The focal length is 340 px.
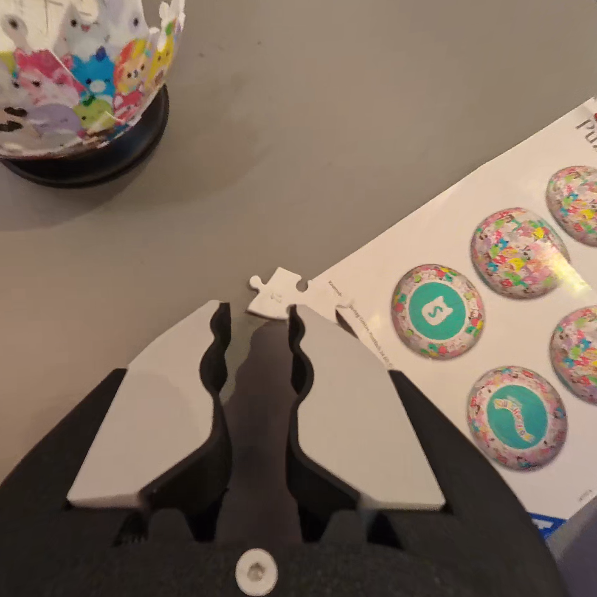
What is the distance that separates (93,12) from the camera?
0.308ft

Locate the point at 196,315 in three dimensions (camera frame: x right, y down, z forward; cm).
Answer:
(-3.5, 0.7, 11.2)

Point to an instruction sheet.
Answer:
[514, 303]

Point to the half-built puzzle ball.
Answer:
(7,38)

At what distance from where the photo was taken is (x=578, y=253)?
189 mm

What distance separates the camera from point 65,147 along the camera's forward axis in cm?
12.1

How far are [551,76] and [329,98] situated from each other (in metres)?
0.12

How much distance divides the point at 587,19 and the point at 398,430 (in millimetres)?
281

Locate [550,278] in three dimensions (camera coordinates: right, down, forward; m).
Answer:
(0.120, -0.007, 0.183)

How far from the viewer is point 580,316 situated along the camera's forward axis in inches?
7.06

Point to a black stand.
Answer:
(99,157)

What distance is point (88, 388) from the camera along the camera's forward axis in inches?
5.32

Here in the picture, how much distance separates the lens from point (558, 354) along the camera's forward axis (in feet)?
0.57

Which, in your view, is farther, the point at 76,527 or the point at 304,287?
the point at 304,287

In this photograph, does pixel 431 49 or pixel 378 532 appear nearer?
pixel 378 532

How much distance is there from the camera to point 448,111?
0.669 feet

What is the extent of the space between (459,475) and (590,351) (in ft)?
0.49

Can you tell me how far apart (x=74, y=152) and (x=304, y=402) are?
12.8cm

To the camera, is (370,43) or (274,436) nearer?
(274,436)

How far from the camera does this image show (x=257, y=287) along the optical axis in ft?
0.52
